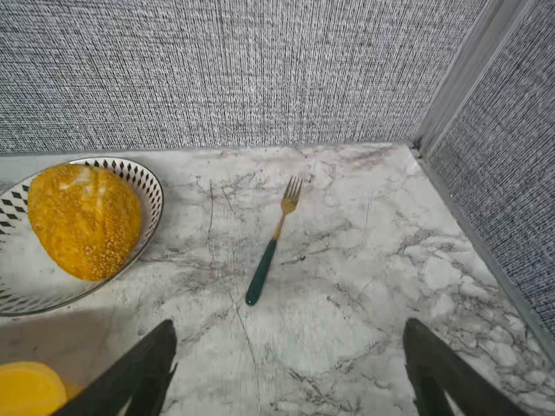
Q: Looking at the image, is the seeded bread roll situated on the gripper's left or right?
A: left
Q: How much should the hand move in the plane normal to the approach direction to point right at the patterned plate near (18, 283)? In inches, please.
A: 12.0 in to the left / 4.1 in down
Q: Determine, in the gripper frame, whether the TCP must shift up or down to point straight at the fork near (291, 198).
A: down
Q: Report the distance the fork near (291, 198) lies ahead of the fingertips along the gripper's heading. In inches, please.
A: approximately 11.0 in
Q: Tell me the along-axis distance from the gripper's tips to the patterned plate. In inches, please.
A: approximately 5.1 in
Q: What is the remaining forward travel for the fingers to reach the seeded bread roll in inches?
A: approximately 6.2 in
